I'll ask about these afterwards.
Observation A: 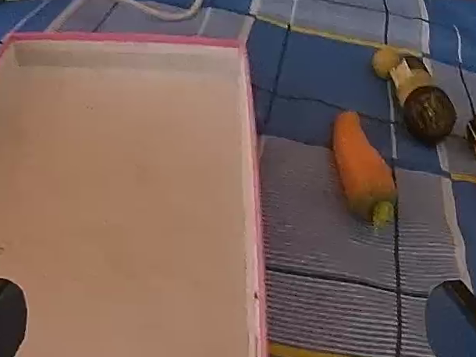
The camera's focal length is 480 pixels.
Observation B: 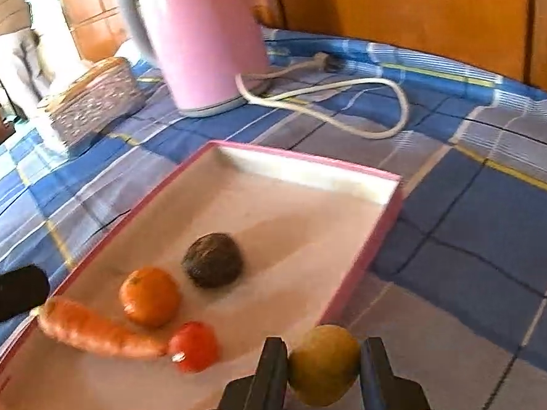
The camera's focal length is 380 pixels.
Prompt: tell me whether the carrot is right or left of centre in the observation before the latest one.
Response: Right.

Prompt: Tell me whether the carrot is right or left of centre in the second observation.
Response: Left.

